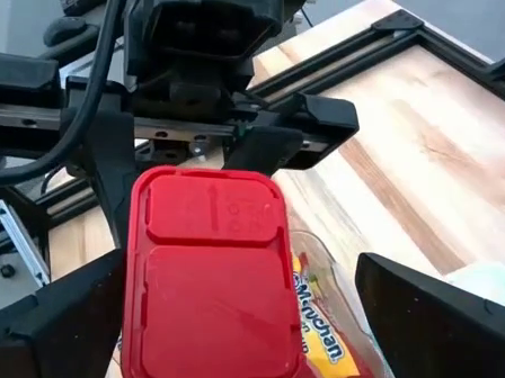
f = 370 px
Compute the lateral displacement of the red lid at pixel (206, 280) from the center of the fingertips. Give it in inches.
left by 0.5 inches
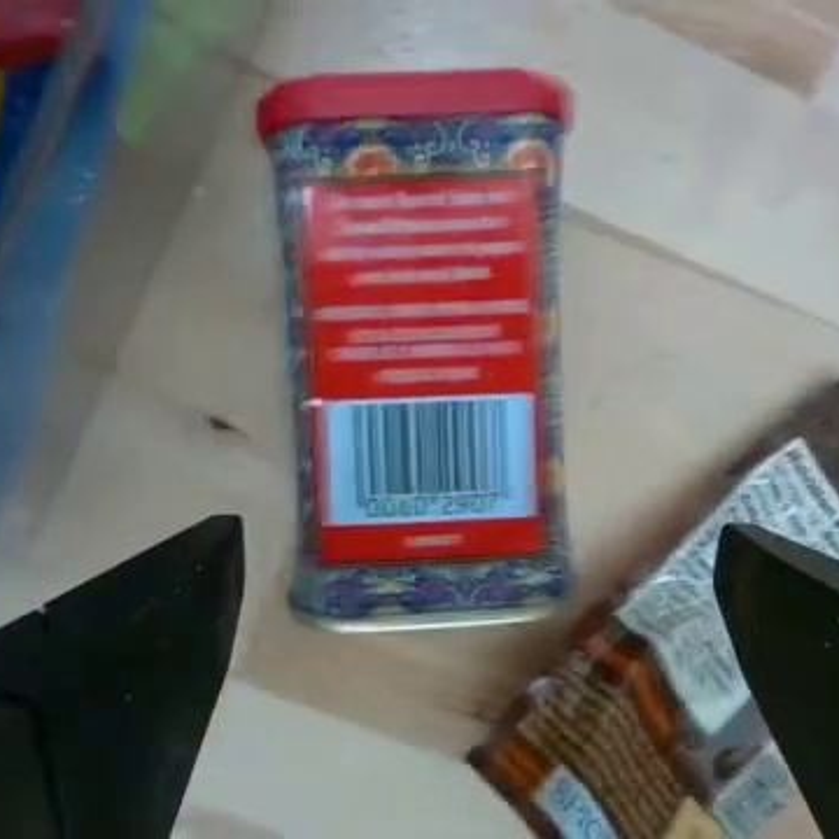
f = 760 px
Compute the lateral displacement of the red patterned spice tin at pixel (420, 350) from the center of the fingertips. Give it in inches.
left by 0.4 inches
